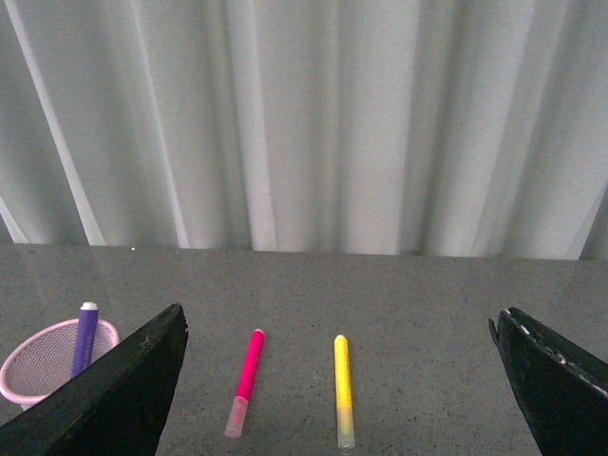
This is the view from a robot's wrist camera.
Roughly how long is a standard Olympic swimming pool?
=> An Olympic swimming pool is 50 metres long.
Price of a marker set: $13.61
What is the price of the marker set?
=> $13.61
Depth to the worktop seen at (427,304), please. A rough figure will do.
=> about 53 cm
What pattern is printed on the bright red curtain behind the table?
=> The curtain isn't bright red or patterned; it is plain pale grey.
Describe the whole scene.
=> A dark grey surface holds two slim marker-like sticks, one pink and one yellow, with a pale pink round container at the left that has a purple stick at it. A plain pale grey curtain hangs behind. Two black gripper jaws reach in from the lower left and right.
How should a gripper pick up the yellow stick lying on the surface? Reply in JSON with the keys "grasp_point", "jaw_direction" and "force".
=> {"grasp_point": "middle of the barrel", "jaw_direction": "closing across its narrow width", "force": "gentle but firm"}
